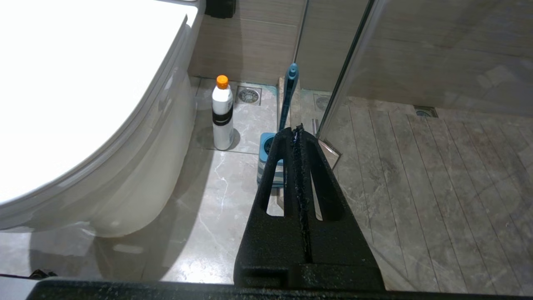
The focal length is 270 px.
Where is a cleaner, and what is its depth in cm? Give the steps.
Pixel: (222, 112)
Edge pixels: (212, 112), (232, 112)
Span in the image = 232 − 212 = 20 px
Actual span ≈ 6.1 cm
Distance = focal length × actual span / span in the image = 270 × 6.1 / 20 = 82.3 cm
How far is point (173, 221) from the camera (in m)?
0.756
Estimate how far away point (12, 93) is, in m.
0.399
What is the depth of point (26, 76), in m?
0.422
